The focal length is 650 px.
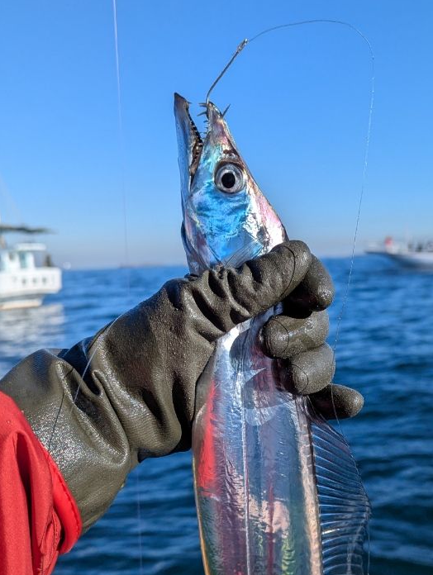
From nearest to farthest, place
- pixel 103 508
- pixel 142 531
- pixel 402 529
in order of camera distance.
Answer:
pixel 103 508, pixel 402 529, pixel 142 531

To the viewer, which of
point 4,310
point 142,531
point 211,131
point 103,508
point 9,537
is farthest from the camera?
point 4,310

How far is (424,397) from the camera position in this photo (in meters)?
12.2

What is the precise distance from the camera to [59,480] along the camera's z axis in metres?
1.59

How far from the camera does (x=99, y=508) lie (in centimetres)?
185

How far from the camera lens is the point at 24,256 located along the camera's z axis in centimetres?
4673

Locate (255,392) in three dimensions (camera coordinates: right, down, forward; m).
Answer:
(0.12, 0.32, 1.96)

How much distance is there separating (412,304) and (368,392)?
1934 centimetres

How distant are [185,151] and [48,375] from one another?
85cm

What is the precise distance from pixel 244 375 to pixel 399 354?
15.9 m

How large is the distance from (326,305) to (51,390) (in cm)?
88

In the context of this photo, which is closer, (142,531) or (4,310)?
(142,531)

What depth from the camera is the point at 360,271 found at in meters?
67.1

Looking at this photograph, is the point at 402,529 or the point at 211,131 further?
the point at 402,529

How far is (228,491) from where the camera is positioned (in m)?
1.77

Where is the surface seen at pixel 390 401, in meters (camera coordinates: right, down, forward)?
(3.30, 2.16, 11.98)

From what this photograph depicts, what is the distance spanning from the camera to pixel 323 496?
1.86 meters

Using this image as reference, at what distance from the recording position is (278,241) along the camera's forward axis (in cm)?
215

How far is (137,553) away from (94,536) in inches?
39.1

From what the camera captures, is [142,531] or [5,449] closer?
[5,449]

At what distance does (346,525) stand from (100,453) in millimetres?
776

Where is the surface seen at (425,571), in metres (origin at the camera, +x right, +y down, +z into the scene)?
(1.91, 2.59, 5.55)

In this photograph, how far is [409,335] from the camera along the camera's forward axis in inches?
802
